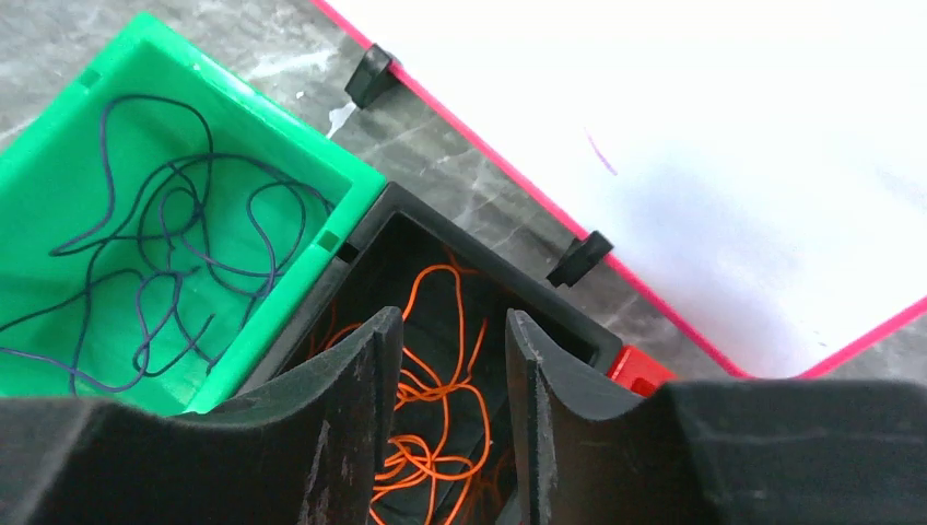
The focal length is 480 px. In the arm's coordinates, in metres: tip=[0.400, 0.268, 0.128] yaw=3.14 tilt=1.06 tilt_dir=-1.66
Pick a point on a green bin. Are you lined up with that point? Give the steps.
Green bin: at (56, 191)
Spot straight below the gripper: (430, 331)
Error right in the image ≈ -0.157 m
Error up in the image ≈ 0.054 m
Image right, in the arm's axes = (cos(yaw), sin(yaw)) = (cos(3.14), sin(3.14)) = (-1.000, 0.002)
Image up, in the arm's axes = (-sin(yaw), cos(yaw)) = (-0.002, -1.000)
Move = error right · image right + error up · image up = -0.157 · (-1.000, 0.002) + 0.054 · (-0.002, -1.000) = (0.157, -0.054) m
New position = tip + move = (0.400, 0.268) + (0.157, -0.054) = (0.557, 0.214) m
Length of the move = √(0.157² + (-0.054)²) = 0.166 m
Lined up (within 0.02 m)? 0.166 ≥ 0.02, so no
